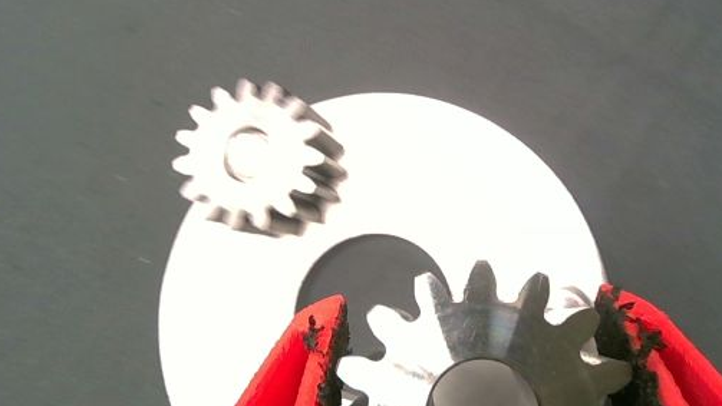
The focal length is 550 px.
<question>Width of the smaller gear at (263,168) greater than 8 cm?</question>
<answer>No</answer>
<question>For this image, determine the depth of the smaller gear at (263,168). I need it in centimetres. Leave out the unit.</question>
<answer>15.6</answer>
